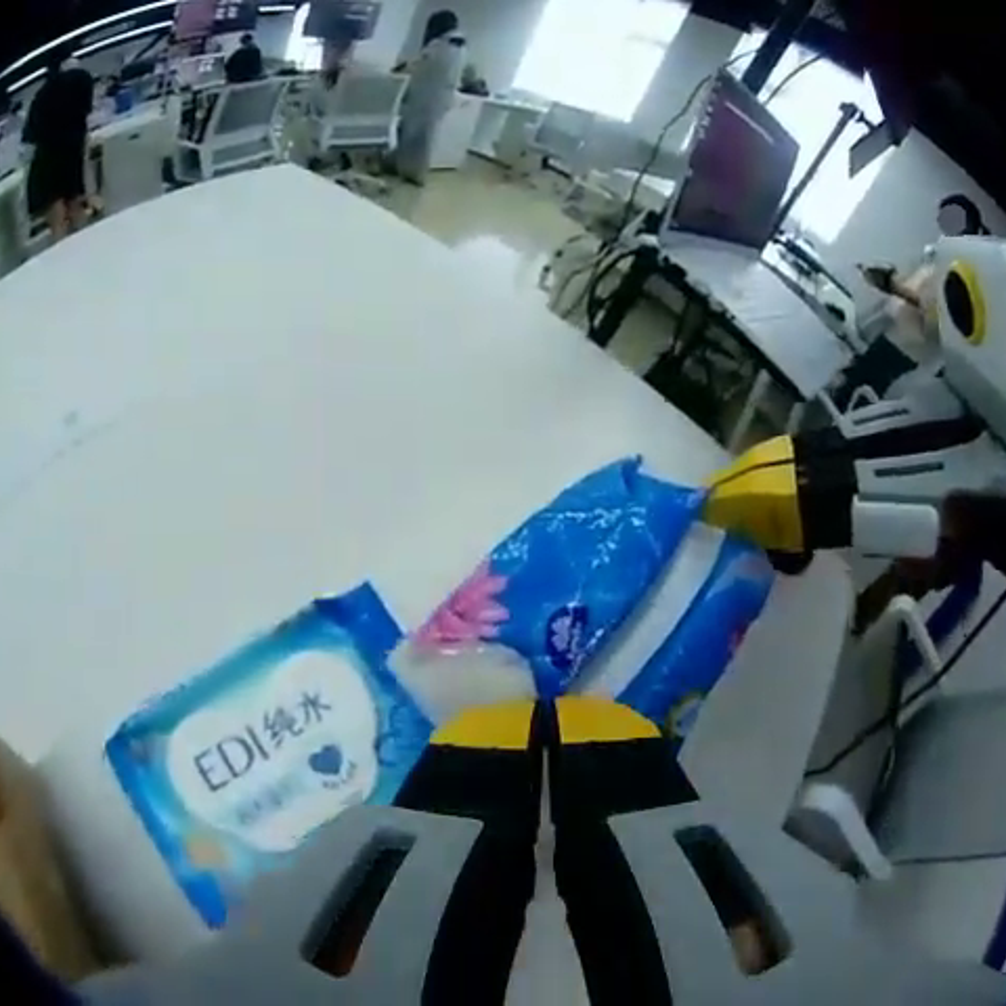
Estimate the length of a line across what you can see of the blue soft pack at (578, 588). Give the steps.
Actual span ≈ 4.2 cm
Edge pixels: (517, 530), (618, 625)
Apparent span = √((618 - 517)² + (625 - 530)²) = 139 px
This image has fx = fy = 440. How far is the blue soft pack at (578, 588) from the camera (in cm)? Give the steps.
Distance = focal length · actual span / apparent span = 440 · 4.2 / 139 = 13.3 cm
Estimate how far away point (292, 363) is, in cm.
30.7
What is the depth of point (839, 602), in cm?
37.0
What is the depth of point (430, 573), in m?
0.25
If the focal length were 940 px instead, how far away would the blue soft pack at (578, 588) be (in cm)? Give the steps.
Distance = focal length · actual span / apparent span = 940 · 4.2 / 139 = 28.4 cm
